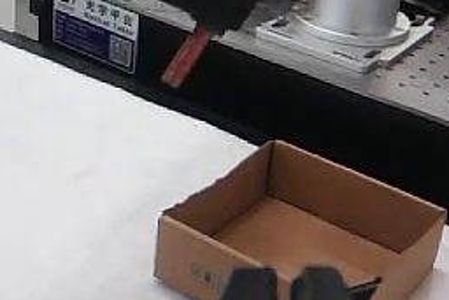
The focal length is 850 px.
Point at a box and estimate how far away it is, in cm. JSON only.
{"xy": [304, 228], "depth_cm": 66.9}
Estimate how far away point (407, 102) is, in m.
0.744
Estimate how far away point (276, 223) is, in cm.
67.0
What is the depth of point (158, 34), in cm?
90.1
